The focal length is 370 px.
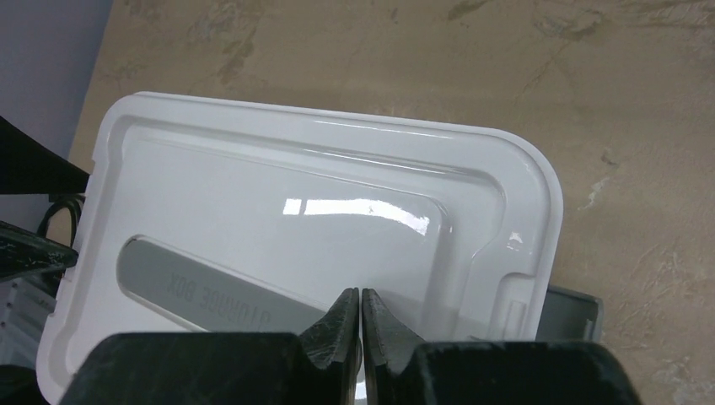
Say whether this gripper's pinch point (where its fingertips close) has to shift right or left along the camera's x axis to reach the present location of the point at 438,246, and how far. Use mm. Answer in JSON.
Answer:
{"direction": "right", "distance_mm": 33}

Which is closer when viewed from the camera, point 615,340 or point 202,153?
point 202,153

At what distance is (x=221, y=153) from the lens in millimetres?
206

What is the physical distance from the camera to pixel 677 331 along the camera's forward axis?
22.9cm

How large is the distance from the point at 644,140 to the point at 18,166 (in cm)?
45.9

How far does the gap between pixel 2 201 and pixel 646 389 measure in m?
0.745

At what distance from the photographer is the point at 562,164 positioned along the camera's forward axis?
0.270m

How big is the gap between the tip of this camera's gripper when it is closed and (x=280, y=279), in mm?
50

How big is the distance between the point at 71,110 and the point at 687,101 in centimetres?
72.6

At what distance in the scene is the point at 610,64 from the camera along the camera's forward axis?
265mm

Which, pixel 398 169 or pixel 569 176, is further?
pixel 569 176

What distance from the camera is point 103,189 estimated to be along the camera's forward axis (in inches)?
9.27

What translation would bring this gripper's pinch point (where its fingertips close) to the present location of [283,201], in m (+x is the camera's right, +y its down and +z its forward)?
(-0.038, -0.039, 0.039)

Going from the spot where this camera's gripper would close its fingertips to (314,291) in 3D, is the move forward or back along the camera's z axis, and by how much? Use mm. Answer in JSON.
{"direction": "forward", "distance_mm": 23}

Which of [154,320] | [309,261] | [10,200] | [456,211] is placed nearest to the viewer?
[456,211]

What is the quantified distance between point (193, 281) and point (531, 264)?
0.552 feet

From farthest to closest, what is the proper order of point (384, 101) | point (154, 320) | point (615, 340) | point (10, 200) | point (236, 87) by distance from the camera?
point (10, 200)
point (236, 87)
point (384, 101)
point (615, 340)
point (154, 320)

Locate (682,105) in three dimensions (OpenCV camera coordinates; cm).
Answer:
(21.6, -6.9, 24.5)

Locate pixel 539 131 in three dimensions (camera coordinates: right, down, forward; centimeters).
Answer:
(13.4, -5.8, 27.9)

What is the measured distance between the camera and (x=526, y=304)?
5.15 inches

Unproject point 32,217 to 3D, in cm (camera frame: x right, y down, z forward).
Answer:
(-48.9, 1.5, 53.4)

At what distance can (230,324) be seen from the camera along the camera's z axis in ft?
0.600

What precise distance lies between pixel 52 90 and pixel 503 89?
1.990 feet

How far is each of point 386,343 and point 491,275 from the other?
69mm

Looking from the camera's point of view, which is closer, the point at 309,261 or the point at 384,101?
the point at 309,261

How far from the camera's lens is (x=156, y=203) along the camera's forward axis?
22.0cm

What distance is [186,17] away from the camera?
0.472m
